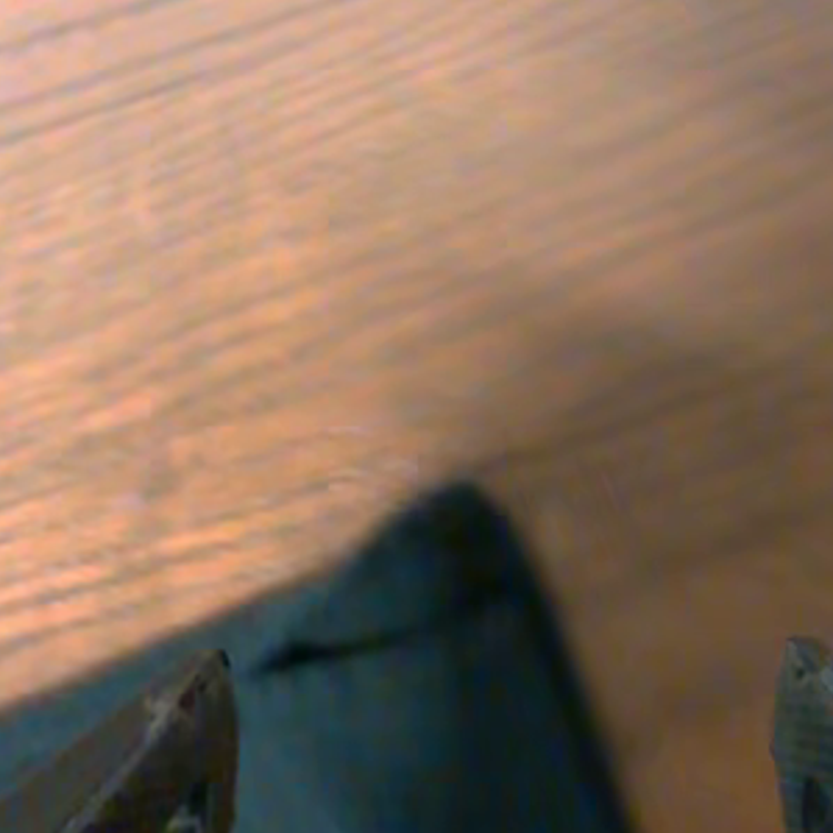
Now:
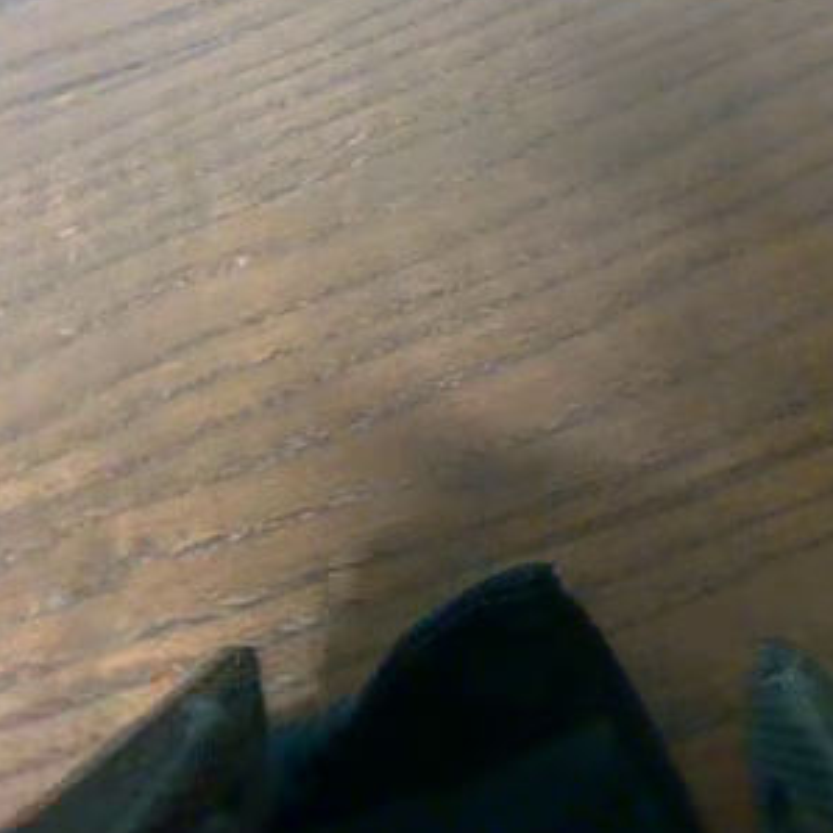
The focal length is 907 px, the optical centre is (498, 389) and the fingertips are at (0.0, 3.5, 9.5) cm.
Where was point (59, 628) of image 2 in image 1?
[134, 518]
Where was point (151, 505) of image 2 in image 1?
[204, 430]
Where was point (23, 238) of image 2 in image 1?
[109, 221]
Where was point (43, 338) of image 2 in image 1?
[124, 300]
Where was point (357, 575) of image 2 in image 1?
[352, 486]
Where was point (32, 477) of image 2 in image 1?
[116, 406]
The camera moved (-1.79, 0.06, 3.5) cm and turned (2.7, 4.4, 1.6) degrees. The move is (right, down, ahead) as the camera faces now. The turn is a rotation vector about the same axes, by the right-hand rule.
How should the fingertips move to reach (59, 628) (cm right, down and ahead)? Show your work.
Match in image 1: (134, 518)
Lens distortion: small
Corrected for the turn = (134, 518) rotated by (-2.7, -4.4, -1.6) degrees = (52, 579)
Parallax in y = 579 − 628 = -49 px
Pixels from centre = 579 − 389 = 190 px
Depth = (focal length × move down − pixels from centre × move ahead) ÷ parallax = (907 × 0.06 − 190 × 3.5) ÷ (-49) = (54.42 − 665) ÷ (-49) = -610.58 ÷ (-49) = 12.5 cm
Right of the camera = (x − centre x) × depth ÷ focal length = (59 − 498) × 12.5 ÷ 907 = -6.1 cm
Down from the camera = (y − centre y) × depth ÷ focal length = (628 − 389) × 12.5 ÷ 907 = 3.3 cm
From the fingertips = (right, down, depth) − fingertips = (-6.1, 3.3, 12.5) − (0.0, 3.5, 9.5) = (-6.1, -0.2, 3.0) cm
Between the fingers? no
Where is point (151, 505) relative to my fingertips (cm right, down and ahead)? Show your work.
Match in image 1: (204, 430)
Lens distortion: small
Corrected for the turn = (204, 430) rotated by (-2.7, -4.4, -1.6) degrees = (126, 484)
Parallax in x = 126 − 151 = -25 px
Pixels from centre = 126 − 498 = -372 px
Depth = (focal length × move right − pixels from centre × move ahead) ÷ parallax = (907 × (-1.79) − (-372) × 3.5) ÷ (-25) = (-1623.53 − (-1302)) ÷ (-25) = -321.53 ÷ (-25) = 12.9 cm
Right of the camera = (x − centre x) × depth ÷ focal length = (151 − 498) × 12.9 ÷ 907 = -4.9 cm
Down from the camera = (y − centre y) × depth ÷ focal length = (505 − 389) × 12.9 ÷ 907 = 1.6 cm
From the fingertips = (right, down, depth) − fingertips = (-4.9, 1.6, 12.9) − (0.0, 3.5, 9.5) = (-4.9, -1.9, 3.4) cm
Between the fingers? no
